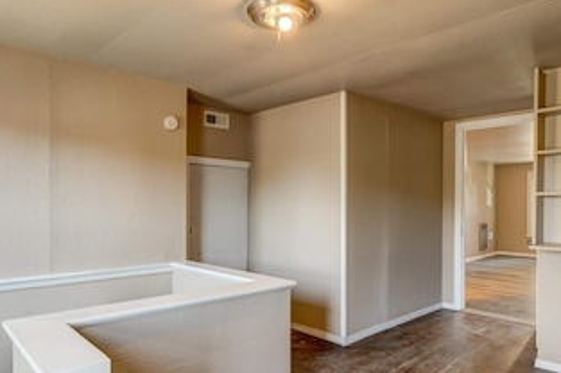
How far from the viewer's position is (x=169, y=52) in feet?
9.55

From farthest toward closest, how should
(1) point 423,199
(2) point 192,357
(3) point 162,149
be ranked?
1. (1) point 423,199
2. (3) point 162,149
3. (2) point 192,357

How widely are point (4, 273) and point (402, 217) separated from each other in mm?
3783

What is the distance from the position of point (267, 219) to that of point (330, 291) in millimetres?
1139

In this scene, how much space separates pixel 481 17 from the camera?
92.1 inches

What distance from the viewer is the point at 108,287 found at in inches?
124

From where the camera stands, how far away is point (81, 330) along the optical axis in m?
1.79

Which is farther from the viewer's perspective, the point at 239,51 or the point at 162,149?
the point at 162,149

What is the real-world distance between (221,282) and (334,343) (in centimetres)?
151

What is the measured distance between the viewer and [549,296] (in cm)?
323

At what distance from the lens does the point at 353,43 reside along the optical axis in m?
2.75

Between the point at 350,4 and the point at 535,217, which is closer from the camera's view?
the point at 350,4

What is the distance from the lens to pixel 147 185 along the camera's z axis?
3435 mm

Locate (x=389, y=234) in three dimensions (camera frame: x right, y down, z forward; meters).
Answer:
(1.18, 0.53, 4.37)

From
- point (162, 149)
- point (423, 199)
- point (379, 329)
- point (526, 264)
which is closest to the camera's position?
point (162, 149)

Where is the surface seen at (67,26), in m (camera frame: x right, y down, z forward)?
(-1.31, -0.97, 2.45)

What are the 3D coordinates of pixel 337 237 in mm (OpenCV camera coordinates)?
(546, 510, 3887)

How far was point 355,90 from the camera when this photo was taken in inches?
154

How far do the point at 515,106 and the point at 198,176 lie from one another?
11.5 ft

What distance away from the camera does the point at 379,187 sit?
4.24m

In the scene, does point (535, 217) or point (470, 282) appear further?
point (470, 282)

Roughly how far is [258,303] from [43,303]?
5.27ft

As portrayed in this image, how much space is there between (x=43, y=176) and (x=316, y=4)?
2208mm
